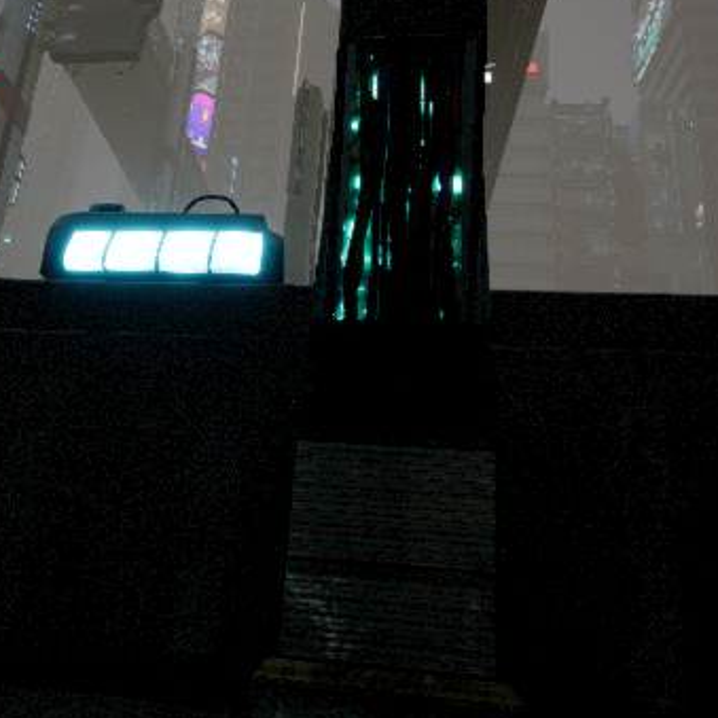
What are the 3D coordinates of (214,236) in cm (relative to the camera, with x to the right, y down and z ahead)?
(-78, -65, 357)

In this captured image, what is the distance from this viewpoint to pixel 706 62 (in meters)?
73.7

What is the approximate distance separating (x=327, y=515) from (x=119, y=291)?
1962 mm

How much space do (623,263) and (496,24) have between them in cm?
4716

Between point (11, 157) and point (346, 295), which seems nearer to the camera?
point (346, 295)

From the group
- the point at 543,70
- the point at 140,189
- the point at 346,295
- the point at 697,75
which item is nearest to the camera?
the point at 346,295

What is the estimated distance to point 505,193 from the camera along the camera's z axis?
207ft

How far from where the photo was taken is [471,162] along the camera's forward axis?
9.13 feet

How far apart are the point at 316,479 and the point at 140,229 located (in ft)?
6.81

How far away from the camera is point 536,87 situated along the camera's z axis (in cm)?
6716

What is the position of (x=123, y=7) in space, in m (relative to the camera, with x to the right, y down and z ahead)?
(-8.42, -12.39, 23.70)

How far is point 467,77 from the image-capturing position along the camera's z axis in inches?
124

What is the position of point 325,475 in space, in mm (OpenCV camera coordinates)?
(-123, 385, 2207)

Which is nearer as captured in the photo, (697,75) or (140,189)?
(140,189)

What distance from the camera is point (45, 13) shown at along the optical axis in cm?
2405

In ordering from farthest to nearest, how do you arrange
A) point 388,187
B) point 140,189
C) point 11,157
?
point 140,189, point 11,157, point 388,187

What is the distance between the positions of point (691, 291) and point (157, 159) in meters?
47.2

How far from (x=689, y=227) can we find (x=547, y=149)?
14208mm

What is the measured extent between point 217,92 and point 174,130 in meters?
30.9

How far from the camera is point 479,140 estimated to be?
272 cm

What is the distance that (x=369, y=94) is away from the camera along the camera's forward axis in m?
3.18

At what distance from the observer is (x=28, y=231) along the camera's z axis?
71.2 m

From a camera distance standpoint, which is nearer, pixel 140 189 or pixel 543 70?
pixel 140 189
